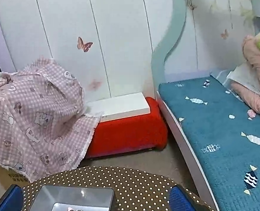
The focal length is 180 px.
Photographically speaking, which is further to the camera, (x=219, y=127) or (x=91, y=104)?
(x=91, y=104)

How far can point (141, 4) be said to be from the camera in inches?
49.82

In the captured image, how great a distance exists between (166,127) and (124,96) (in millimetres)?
429

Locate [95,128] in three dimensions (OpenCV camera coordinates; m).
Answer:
(-0.242, 0.165, 1.270)

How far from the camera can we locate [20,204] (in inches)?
3.29

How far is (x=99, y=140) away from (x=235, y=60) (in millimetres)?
1441

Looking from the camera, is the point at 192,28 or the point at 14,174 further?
the point at 192,28

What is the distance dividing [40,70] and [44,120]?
14.61 inches

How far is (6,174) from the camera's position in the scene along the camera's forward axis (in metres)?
0.902

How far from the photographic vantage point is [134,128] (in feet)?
4.287

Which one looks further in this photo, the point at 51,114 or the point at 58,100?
the point at 58,100

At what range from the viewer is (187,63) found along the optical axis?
149.7 centimetres

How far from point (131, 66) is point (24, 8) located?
0.995 m

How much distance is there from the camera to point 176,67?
4.934 feet

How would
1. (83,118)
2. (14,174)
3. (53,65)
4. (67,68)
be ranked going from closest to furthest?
(14,174)
(53,65)
(83,118)
(67,68)

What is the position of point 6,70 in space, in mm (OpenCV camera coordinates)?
(-991, -336, 1247)

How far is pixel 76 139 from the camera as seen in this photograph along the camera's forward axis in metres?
1.208

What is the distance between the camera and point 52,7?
46.51 inches

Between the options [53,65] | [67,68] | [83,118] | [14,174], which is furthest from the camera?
[67,68]

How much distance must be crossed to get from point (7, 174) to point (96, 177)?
35.48 inches

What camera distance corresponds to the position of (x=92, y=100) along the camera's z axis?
1.560m

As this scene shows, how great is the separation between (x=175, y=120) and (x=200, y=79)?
63.0 cm

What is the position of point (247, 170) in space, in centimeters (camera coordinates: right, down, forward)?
(52.9, 24.7, 64.6)
